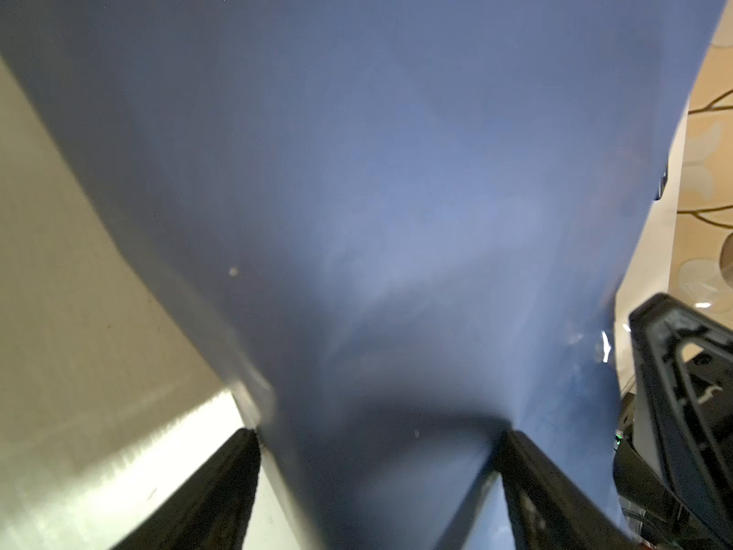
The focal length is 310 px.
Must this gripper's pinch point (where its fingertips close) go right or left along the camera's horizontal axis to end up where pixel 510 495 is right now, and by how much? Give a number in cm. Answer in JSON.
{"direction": "right", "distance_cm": 3.7}

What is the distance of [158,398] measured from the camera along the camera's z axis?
103mm

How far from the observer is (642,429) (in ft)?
0.413

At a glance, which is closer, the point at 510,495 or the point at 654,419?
the point at 510,495

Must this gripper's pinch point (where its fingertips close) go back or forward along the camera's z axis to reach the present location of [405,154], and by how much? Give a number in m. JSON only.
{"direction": "back", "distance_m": 0.043}

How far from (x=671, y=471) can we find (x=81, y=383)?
0.692ft

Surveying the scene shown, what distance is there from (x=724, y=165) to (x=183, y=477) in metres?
0.719

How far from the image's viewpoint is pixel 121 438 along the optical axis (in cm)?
9.9

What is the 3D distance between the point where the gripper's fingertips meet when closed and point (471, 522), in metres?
0.038

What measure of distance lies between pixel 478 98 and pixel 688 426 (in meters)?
0.140

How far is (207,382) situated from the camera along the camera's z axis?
111 mm

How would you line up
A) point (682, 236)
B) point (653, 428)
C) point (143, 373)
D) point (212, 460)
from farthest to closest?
point (682, 236) > point (653, 428) > point (143, 373) > point (212, 460)

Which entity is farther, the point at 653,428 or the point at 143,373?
the point at 653,428

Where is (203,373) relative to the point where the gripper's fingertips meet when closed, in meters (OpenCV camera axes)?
(-0.060, -0.018, 0.015)

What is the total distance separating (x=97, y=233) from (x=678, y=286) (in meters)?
0.754

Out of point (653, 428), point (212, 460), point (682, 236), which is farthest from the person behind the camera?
point (682, 236)

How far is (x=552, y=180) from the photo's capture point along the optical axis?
2.59 inches

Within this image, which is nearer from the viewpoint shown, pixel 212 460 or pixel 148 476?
pixel 212 460

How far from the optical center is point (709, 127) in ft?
1.429

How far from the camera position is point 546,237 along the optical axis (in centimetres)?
7.2

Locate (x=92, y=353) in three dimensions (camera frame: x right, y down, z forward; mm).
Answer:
(-79, 21, 92)

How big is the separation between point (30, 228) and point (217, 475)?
7.6 centimetres

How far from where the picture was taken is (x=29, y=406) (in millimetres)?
87

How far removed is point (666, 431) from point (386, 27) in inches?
6.37

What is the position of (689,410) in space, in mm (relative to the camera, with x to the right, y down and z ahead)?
(119, 47, 107)

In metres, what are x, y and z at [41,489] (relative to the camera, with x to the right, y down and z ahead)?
(-0.092, 0.057, 0.091)

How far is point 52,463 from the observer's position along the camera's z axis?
9.1 cm
